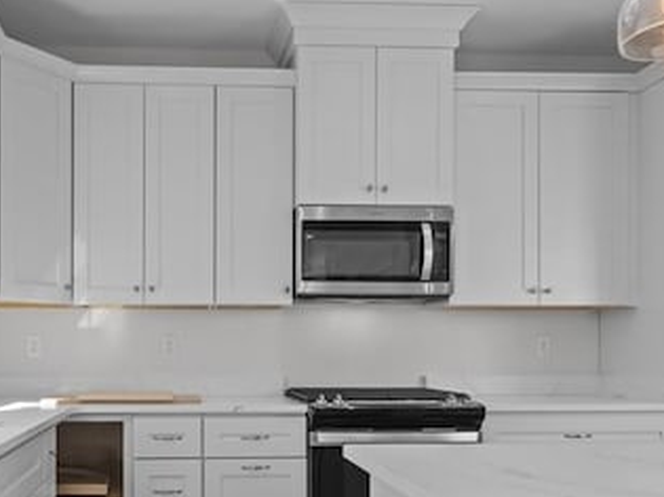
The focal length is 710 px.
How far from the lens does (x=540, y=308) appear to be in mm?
3963

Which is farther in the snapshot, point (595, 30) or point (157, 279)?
point (595, 30)

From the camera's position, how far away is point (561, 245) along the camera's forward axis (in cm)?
378

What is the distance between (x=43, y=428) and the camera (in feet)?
7.58

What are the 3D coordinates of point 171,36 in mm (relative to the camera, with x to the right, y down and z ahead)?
(-824, -1070, 3652)

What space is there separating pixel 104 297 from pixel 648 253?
261 cm

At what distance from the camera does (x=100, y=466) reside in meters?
3.09

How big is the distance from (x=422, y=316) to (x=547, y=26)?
5.11ft

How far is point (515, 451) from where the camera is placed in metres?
1.68

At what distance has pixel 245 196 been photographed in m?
3.42

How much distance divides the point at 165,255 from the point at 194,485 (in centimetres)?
108

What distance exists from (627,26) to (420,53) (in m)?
1.86

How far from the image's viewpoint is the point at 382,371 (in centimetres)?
377

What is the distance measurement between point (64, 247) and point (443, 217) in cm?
179

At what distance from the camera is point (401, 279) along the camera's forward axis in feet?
11.4

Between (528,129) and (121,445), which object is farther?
(528,129)

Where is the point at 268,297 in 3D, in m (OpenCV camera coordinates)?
(-0.31, 0.24, 3.38)

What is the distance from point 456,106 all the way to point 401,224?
2.21 feet

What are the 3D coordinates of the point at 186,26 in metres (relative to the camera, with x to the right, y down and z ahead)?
(-0.73, -1.09, 3.55)

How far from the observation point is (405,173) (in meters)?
3.53
